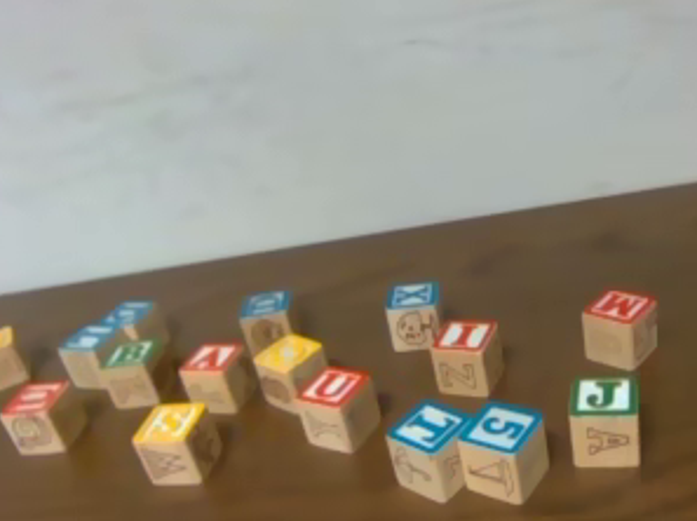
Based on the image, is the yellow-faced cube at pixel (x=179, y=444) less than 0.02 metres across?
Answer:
no
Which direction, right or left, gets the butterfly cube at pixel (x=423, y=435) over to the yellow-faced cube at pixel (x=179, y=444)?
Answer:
left
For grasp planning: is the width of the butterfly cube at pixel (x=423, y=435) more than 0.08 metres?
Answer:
no
